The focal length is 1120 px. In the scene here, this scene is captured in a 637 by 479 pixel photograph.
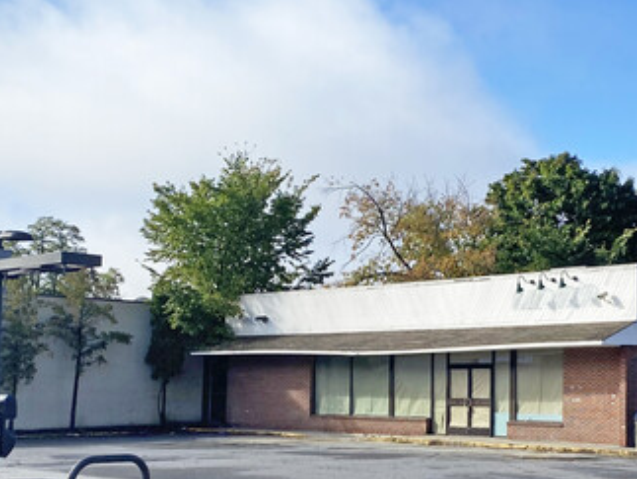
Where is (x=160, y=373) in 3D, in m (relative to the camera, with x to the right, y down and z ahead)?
(-5.95, 5.13, 43.03)

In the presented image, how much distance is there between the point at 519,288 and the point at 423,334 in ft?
12.3

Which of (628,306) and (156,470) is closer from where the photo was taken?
(156,470)

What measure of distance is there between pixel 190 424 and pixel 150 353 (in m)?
3.21

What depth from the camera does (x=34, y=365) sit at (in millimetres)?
39684

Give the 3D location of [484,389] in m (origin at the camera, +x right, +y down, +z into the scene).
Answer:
(5.04, 4.56, 33.54)

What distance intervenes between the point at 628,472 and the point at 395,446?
1077 cm

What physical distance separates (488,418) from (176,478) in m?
15.3

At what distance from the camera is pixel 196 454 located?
27.2 meters

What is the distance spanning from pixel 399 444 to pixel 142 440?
8.11 metres

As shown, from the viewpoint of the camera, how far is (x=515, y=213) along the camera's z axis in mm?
53192

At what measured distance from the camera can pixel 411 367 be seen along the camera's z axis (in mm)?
35814

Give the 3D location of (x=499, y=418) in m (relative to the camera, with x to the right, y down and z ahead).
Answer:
(5.44, 5.39, 32.97)

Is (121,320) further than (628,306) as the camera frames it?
Yes

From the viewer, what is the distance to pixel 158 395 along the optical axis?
43.3m

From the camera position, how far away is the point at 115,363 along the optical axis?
1657 inches

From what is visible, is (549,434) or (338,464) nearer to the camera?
(338,464)

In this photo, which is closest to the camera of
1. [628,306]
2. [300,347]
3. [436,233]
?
[628,306]

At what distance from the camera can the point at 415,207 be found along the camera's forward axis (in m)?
55.6

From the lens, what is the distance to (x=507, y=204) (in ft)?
177

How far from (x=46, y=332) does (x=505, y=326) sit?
54.5ft

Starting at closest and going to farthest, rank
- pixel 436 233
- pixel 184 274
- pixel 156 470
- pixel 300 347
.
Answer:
pixel 156 470
pixel 300 347
pixel 184 274
pixel 436 233

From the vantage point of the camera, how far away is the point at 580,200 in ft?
168
